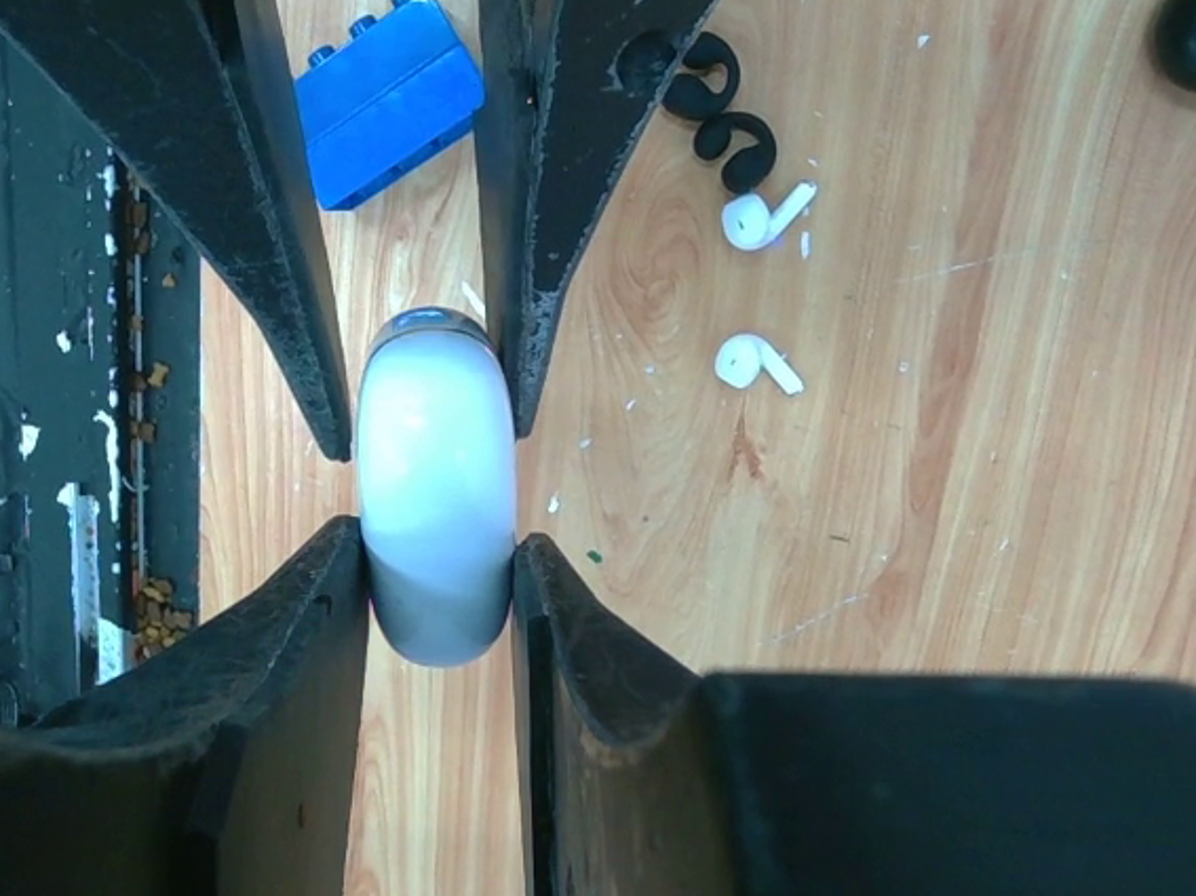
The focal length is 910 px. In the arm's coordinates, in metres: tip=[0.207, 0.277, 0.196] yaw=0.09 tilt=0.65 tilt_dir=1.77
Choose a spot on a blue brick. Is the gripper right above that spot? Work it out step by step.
Blue brick: pixel (389, 91)
Where the gripper would land: (440, 544)
Gap right in the picture: about -0.034 m
Gap up in the picture: about 0.091 m
Picture right, in the arm's axes = (cos(yaw), sin(yaw)) = (cos(0.09), sin(0.09)) = (0.996, 0.090)
Picture up, in the arm's axes = (-sin(yaw), cos(yaw)) = (-0.090, 0.996)
Move = gap right * picture right + gap up * picture up = -0.034 * (0.996, 0.090) + 0.091 * (-0.090, 0.996) = (-0.042, 0.088) m
New position = tip + move = (0.207, 0.277) + (-0.042, 0.088) = (0.165, 0.365) m
Length of the move = sqrt((-0.042)^2 + 0.088^2) = 0.098 m
Lined up (within 0.02 m)? 0.098 >= 0.02, so no
